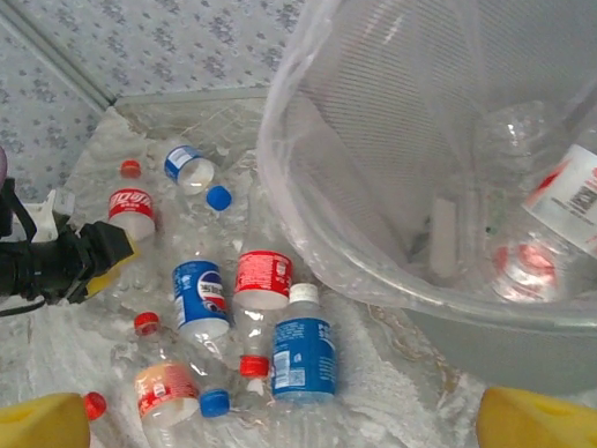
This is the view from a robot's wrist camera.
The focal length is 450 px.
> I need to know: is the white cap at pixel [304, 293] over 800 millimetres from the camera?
No.
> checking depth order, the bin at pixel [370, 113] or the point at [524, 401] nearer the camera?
The point at [524, 401] is closer to the camera.
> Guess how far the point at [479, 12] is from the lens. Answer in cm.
The depth is 28.6 centimetres.
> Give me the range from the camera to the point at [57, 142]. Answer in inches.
33.7 inches.
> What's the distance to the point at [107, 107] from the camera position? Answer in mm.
The point at [107, 107] sits about 920 millimetres away.
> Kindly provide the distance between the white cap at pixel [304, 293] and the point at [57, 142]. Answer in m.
Around 0.656 metres.
